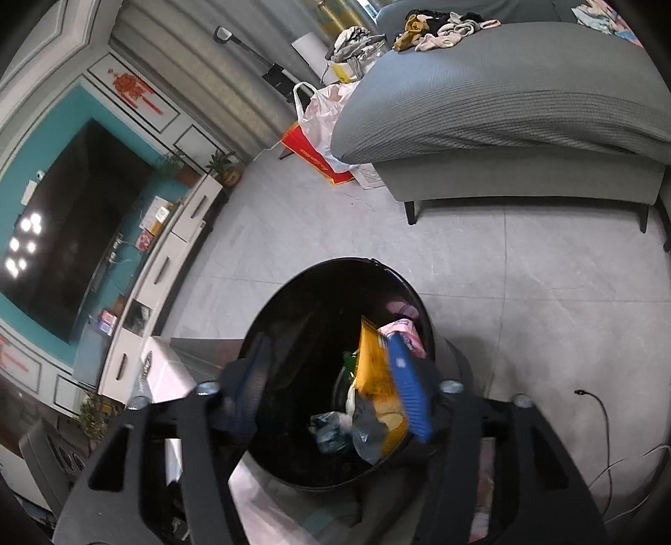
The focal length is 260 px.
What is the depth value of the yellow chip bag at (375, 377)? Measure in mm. 200 mm.
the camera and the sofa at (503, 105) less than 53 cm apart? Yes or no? Yes.
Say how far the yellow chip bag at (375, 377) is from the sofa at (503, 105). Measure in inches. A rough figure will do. 17 in.
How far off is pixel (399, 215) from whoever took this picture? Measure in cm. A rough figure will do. 83 cm.
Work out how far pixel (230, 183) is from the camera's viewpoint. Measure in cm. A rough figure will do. 220 cm.
